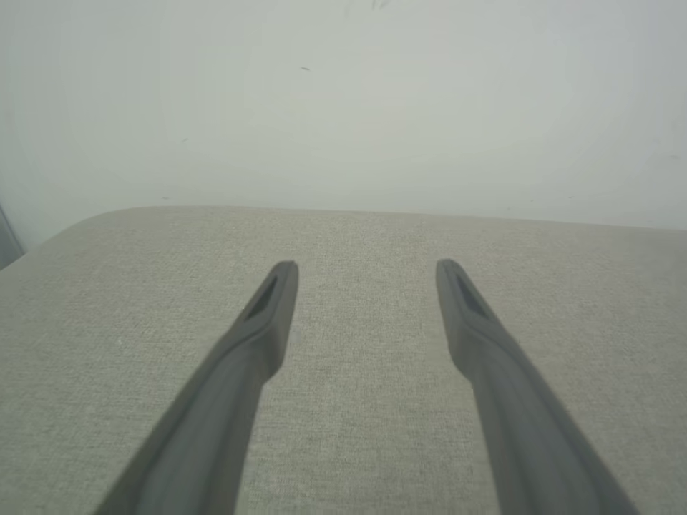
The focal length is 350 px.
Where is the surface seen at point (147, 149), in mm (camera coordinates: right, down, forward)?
(-341, -189, 637)

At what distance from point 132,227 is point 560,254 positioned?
0.498 metres

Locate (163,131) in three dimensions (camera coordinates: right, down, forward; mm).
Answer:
(-304, -215, 615)

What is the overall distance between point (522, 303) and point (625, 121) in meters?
0.477

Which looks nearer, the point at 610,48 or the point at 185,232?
the point at 185,232

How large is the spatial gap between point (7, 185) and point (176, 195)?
1.126 ft

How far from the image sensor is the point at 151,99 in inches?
23.21

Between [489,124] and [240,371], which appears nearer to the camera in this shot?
[240,371]

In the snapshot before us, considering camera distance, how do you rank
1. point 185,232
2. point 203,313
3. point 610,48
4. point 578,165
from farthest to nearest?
point 578,165, point 610,48, point 185,232, point 203,313

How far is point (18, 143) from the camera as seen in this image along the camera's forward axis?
0.659m

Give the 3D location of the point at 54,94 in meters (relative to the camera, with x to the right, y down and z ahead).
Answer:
(-0.482, -0.272, 0.604)

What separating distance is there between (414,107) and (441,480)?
0.517m

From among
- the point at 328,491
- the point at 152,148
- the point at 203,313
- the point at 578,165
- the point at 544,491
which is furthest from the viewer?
the point at 152,148

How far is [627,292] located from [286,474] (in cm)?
33.1

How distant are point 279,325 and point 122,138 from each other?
69.5 centimetres

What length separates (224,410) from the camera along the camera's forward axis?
0.210 ft

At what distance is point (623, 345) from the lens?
9.93 inches

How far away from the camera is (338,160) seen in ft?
1.992

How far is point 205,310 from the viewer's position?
29.6 centimetres

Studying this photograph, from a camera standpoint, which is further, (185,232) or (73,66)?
(73,66)

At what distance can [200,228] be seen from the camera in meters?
0.427

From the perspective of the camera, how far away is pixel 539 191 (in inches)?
23.76

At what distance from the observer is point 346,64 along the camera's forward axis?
52.7cm
